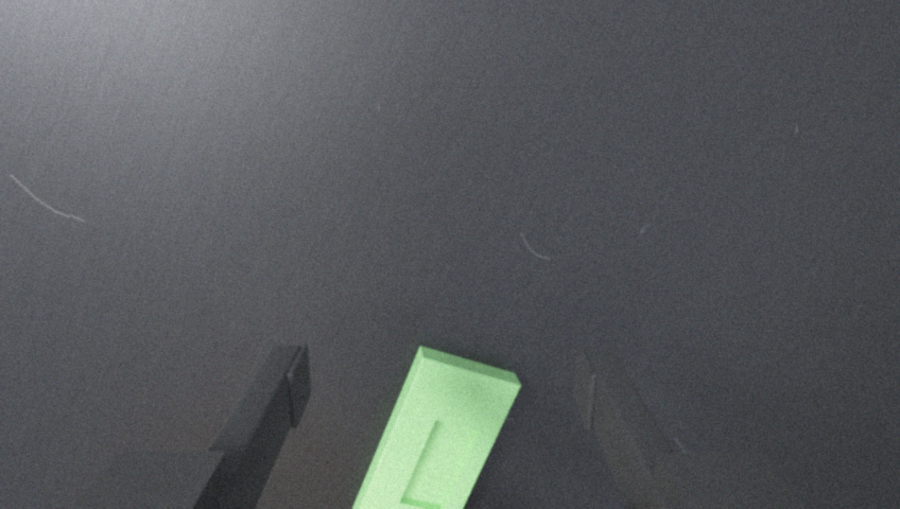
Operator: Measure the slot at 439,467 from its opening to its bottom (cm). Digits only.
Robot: 0.4
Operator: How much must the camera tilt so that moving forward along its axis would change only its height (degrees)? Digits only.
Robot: 21
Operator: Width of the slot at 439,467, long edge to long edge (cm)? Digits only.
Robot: 1.9
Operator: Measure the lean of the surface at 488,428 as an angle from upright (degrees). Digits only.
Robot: 90
